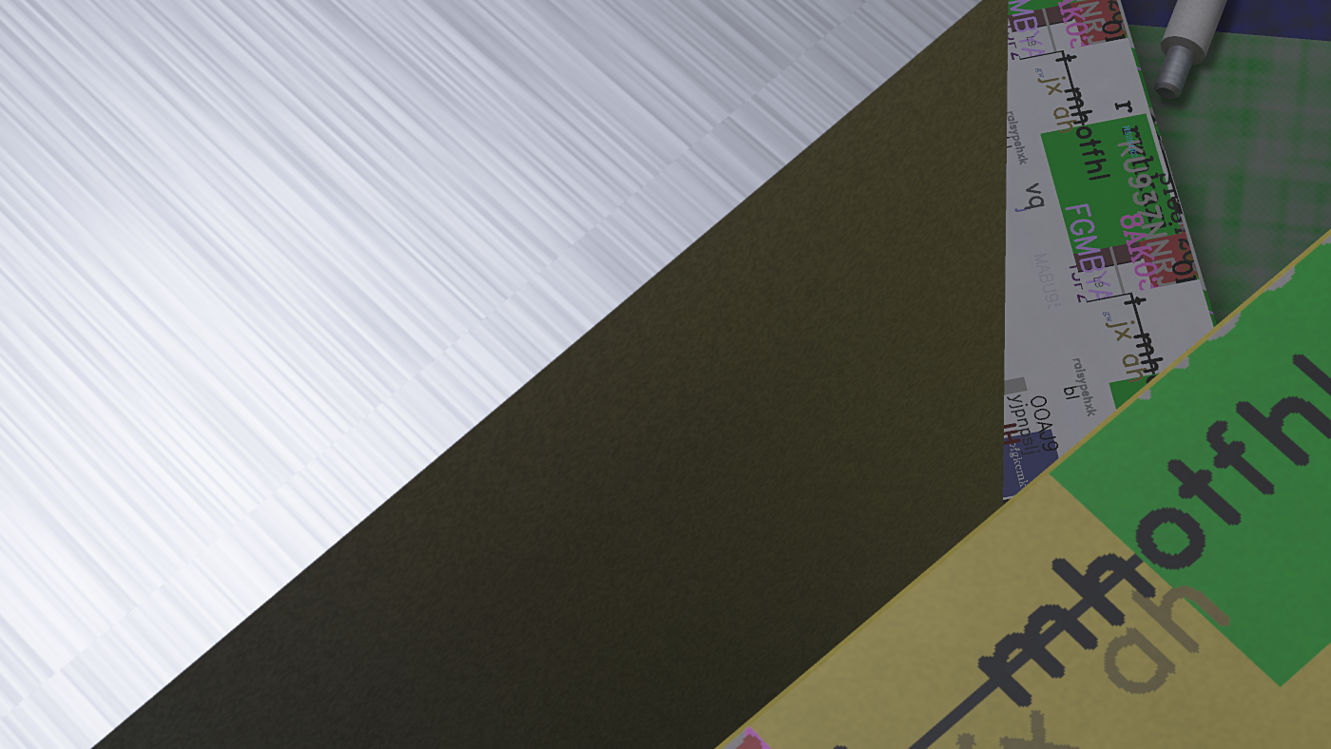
Input: How far is the plug seen at [1186, 42] to pixel [242, 681]? Use cm. A rough figure will do. Answer in JSON.
Output: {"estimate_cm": 40}
Input: Need depth of the plug seen at [1186, 42] from the camera. Use cm. A rough figure will do. Answer in JSON.
Output: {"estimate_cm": 69}
Input: So which is further, pixel [1150, 335] or pixel [242, 681]? Answer in JSON.
Output: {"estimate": "pixel [1150, 335]"}
